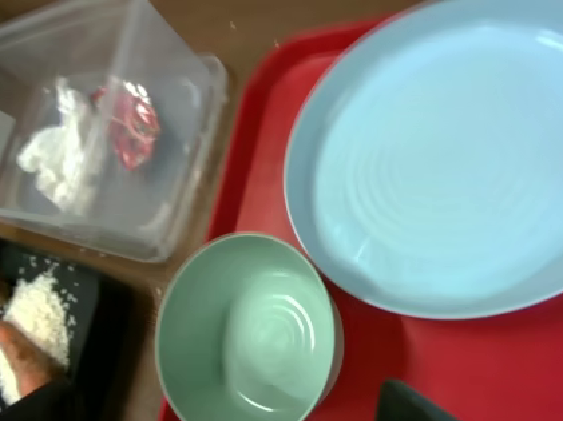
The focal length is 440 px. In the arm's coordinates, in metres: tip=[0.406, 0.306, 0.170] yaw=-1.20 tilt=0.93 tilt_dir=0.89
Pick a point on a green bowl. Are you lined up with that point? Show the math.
Green bowl: pixel (250, 340)
Spot straight below the gripper: (404, 396)
Error right in the image ≈ -0.093 m
Error up in the image ≈ 0.034 m
Image right, in the arm's axes = (cos(yaw), sin(yaw)) = (cos(-1.20), sin(-1.20)) = (0.362, -0.932)
Image up, in the arm's axes = (-sin(yaw), cos(yaw)) = (0.932, 0.362)
Move = error right · image right + error up · image up = -0.093 · (0.362, -0.932) + 0.034 · (0.932, 0.362) = (-0.002, 0.099) m
Goal = tip + move = (0.406, 0.306) + (-0.002, 0.099) = (0.404, 0.405) m
Length of the move = √((-0.002)² + 0.099²) = 0.099 m
Lined up (within 0.02 m)? 0.099 ≥ 0.02, so no
